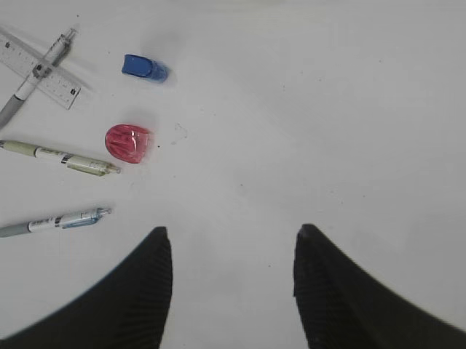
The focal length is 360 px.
If the gripper moves 600 millimetres in the direction it points, is it still short of the pink sharpener @ 127,142, or not? Answer yes or no. no
How far sideways must you move the gripper to be aligned with the pink sharpener @ 127,142? Use a full sentence. To line the gripper up with the pink sharpener @ 127,142, it needs to move 101 millimetres to the left.
